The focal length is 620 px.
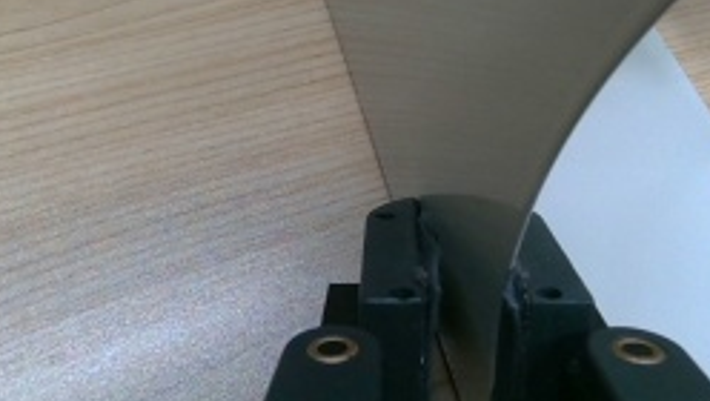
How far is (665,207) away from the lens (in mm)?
130

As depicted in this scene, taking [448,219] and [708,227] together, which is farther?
[708,227]

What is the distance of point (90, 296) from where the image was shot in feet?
0.35

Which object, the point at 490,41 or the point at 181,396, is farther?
the point at 181,396

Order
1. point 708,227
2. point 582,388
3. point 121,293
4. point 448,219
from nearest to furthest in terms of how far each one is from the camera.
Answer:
point 582,388 < point 448,219 < point 121,293 < point 708,227

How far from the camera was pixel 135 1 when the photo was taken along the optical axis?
14.5 centimetres

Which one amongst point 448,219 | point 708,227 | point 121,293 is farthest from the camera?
point 708,227

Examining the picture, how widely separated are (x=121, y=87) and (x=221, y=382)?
0.217 feet

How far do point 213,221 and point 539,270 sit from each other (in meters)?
0.06

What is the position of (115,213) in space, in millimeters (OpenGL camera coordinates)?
(-43, -2, -115)

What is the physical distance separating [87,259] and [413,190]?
58mm

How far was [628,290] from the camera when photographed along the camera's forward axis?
116 mm

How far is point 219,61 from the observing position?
138 millimetres

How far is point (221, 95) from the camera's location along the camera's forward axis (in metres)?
0.13

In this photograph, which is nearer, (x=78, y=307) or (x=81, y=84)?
(x=78, y=307)

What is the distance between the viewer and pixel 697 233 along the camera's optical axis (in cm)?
12.8

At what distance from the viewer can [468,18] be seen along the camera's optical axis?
74mm

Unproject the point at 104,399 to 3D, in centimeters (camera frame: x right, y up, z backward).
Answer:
(-3.9, -3.1, -9.8)

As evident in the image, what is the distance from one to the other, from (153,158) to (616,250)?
3.69 inches

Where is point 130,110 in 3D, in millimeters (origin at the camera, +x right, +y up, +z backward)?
(-45, 18, -128)

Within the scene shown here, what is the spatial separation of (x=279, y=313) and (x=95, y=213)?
0.04 metres

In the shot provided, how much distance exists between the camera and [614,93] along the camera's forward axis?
0.15 meters
